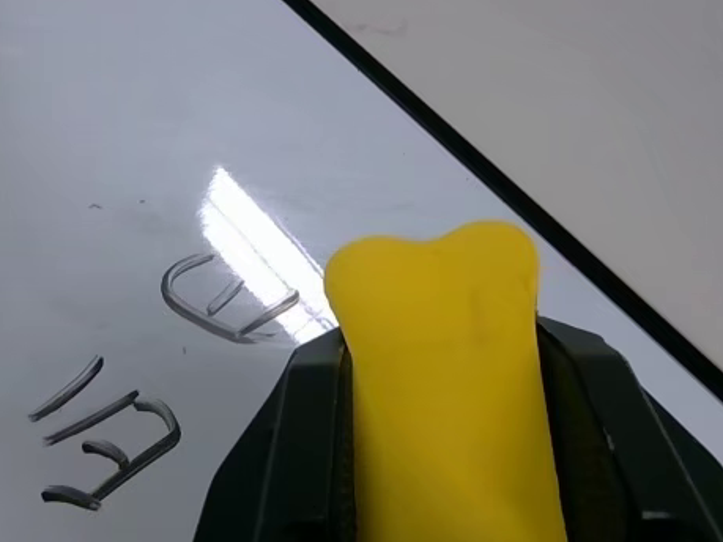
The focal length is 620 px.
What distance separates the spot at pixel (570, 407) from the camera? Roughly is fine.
7 cm

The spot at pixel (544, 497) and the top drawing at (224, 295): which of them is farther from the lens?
the top drawing at (224, 295)

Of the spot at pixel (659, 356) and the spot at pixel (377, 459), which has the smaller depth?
the spot at pixel (377, 459)

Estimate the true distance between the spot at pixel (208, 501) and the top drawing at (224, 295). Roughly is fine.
7 cm

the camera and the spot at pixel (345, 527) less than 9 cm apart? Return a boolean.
true

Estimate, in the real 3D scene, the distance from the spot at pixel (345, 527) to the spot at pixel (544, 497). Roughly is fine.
3 cm

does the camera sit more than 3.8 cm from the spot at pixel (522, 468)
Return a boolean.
true

